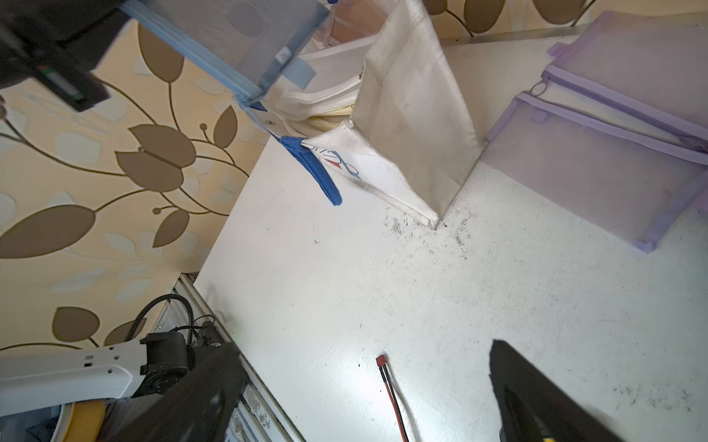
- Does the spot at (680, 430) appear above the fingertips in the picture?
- no
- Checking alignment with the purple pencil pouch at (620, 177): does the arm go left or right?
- right
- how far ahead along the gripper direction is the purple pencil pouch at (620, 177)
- 22.3 cm
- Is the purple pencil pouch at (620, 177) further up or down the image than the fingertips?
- up
